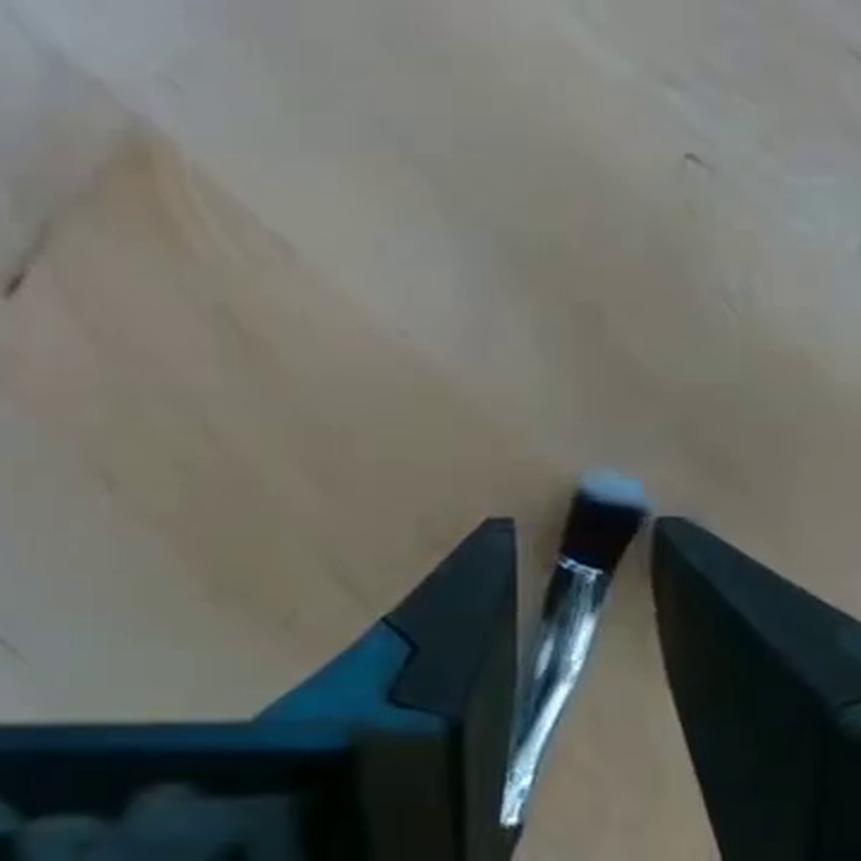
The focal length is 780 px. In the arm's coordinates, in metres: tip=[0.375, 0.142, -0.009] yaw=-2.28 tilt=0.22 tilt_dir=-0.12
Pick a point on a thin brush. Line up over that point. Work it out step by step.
Thin brush: at (611, 505)
Spot straight below the gripper: (598, 554)
Error right in the picture ~ 0.001 m
Error up in the picture ~ 0.009 m
Picture right, in the arm's axes = (cos(yaw), sin(yaw)) = (cos(-2.28), sin(-2.28)) = (-0.651, -0.759)
Picture up, in the arm's axes = (-sin(yaw), cos(yaw)) = (0.759, -0.651)
Move = error right * picture right + error up * picture up = 0.001 * (-0.651, -0.759) + 0.009 * (0.759, -0.651) = (0.006, -0.007) m
Target = tip + move = (0.375, 0.142) + (0.006, -0.007) = (0.381, 0.135) m
Distance to move = sqrt(0.006**2 + (-0.007)**2) = 0.009 m
Already lined up (within 0.02 m)? 0.009 < 0.02, so yes
